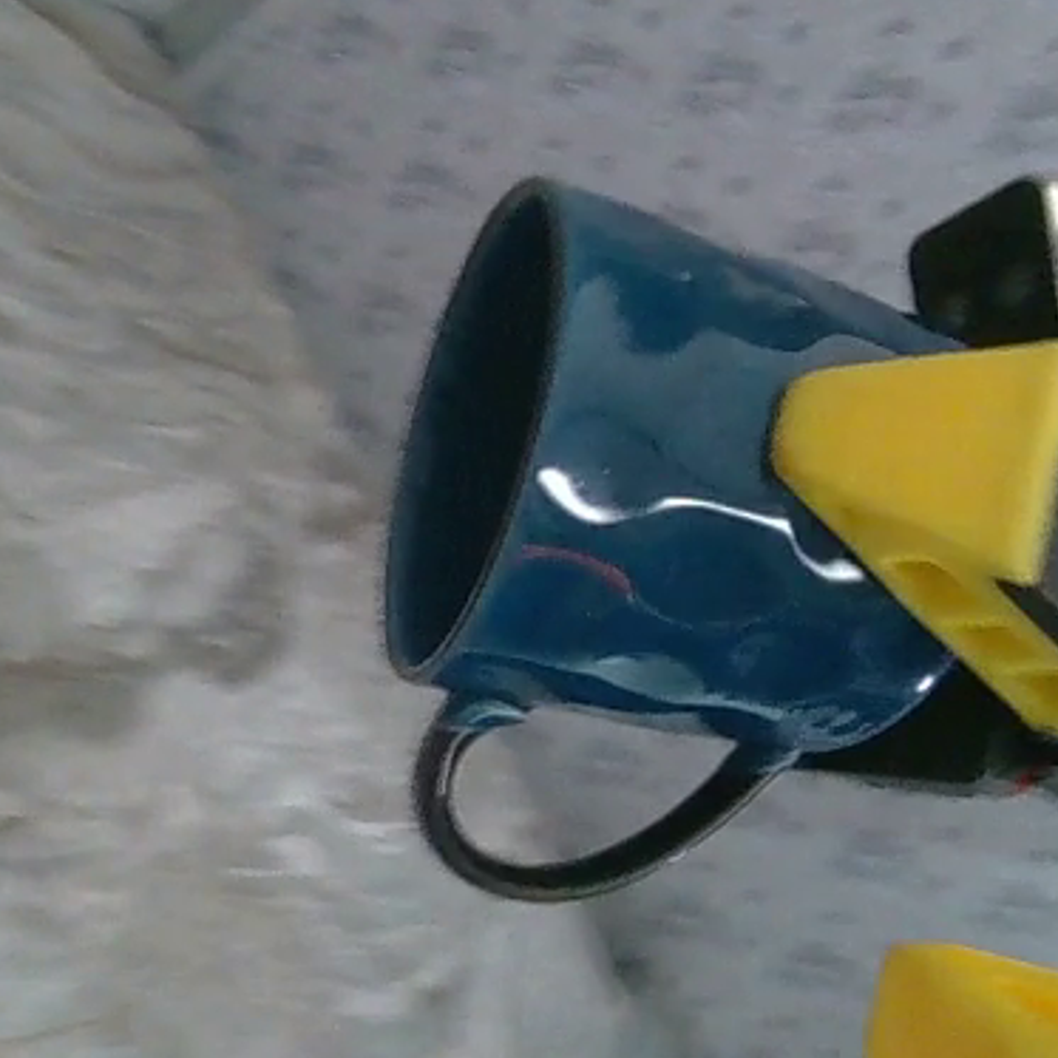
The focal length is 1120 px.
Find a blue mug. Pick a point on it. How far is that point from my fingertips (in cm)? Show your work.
Where the fingertips would meet: at (415, 1007), depth ≈ 9.3 cm
Blue mug: at (602, 551), depth ≈ 15.8 cm
Ahead = object depth - fingertip depth = 15.8 - 9.3 = 6.5 cm
Right of the fingertips ≈ 2.7 cm
Down from the fingertips ≈ -4.0 cm
Straight-line distance = √(ahead² + right² + down²) = √(6.5² + 2.7² + (-4.0)²) = 8.1 cm
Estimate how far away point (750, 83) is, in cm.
64.6
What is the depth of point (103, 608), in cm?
47.6
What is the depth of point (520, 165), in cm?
71.4
